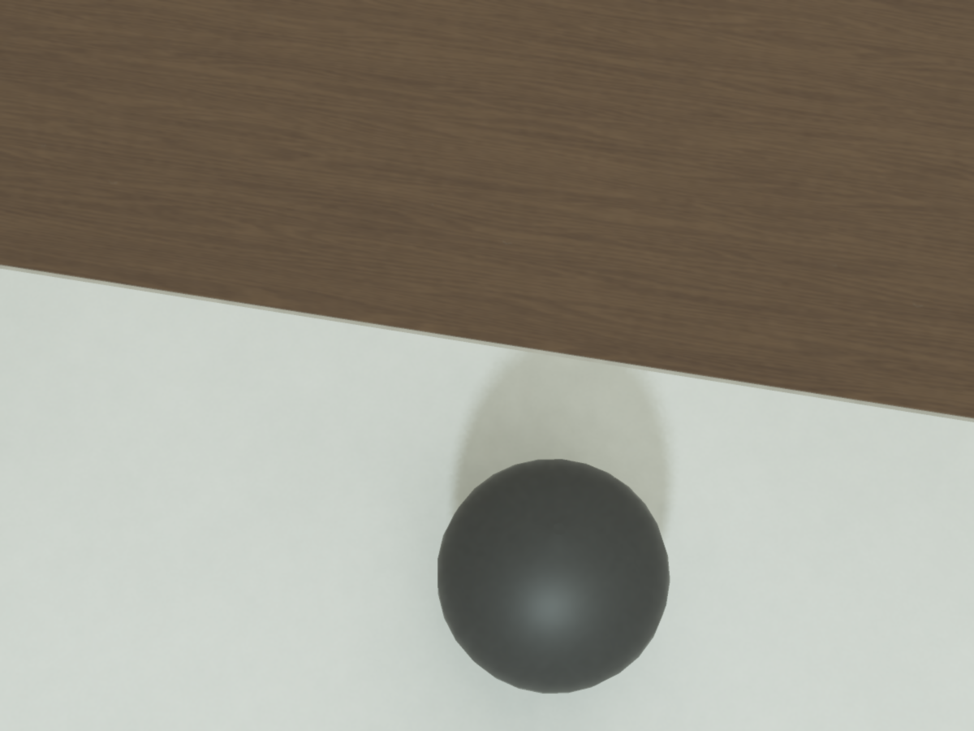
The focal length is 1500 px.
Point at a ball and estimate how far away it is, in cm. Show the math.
Pixel: (553, 576)
Opposite edges: (553, 459), (553, 693)
Apparent size = 693 - 459 = 234 px
True size: about 3.9 cm
Depth = focal length * true size / apparent size = 1500 * 3.9 / 234 = 25.0 cm
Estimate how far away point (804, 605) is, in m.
0.276
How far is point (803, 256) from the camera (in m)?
1.139
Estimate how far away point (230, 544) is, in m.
0.280
